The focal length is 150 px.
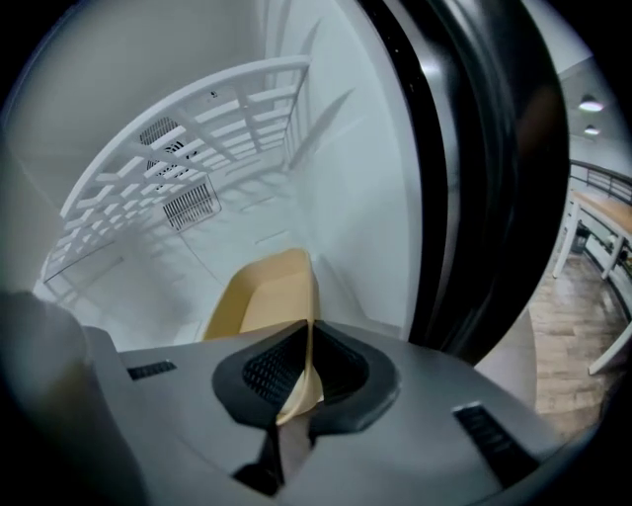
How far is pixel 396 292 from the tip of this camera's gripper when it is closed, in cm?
6.9

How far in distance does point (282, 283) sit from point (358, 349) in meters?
0.130

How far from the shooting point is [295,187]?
208 millimetres

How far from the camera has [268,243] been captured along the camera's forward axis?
0.824ft

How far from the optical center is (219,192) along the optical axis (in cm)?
20.5

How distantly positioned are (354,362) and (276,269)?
14.1 centimetres

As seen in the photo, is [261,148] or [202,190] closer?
[261,148]

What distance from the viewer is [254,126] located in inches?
3.82

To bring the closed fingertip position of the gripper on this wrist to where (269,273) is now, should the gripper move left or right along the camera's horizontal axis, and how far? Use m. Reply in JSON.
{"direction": "left", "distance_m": 0.050}

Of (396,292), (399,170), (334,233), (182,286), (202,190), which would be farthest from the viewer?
(182,286)

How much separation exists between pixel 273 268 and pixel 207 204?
0.506ft

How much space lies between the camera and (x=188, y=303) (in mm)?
243

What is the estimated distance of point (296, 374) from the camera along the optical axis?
0.085 meters

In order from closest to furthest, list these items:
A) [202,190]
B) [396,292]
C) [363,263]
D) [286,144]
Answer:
[396,292] → [363,263] → [286,144] → [202,190]

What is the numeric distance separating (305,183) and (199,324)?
28.5 centimetres

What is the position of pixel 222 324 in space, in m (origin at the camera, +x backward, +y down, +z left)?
(-0.142, 0.085, 0.101)

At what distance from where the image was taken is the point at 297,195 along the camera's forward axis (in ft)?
0.718

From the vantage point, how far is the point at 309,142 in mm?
94

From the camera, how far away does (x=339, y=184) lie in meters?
0.083

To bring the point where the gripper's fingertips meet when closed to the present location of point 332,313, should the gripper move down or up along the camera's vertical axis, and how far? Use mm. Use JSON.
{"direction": "down", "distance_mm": 21}

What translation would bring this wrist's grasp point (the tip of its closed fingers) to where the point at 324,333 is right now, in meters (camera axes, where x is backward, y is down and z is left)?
(0.016, 0.003, -0.014)

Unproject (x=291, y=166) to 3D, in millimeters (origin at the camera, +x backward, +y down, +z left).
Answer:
(-179, -108, 28)

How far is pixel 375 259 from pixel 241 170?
0.750ft

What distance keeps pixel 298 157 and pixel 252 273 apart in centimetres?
14.7

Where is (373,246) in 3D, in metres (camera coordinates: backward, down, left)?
(-0.076, -0.001, -0.032)

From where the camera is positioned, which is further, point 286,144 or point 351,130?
point 286,144
